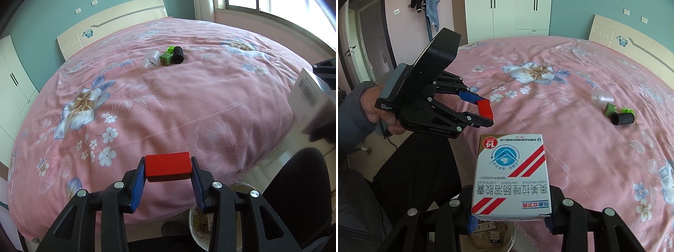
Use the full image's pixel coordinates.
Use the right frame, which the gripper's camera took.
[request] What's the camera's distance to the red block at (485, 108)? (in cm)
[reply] 23.1 cm
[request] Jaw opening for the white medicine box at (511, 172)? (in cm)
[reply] 4.3 cm
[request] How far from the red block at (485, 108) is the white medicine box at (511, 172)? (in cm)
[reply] 17.0 cm
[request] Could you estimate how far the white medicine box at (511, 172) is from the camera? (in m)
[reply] 0.082 m
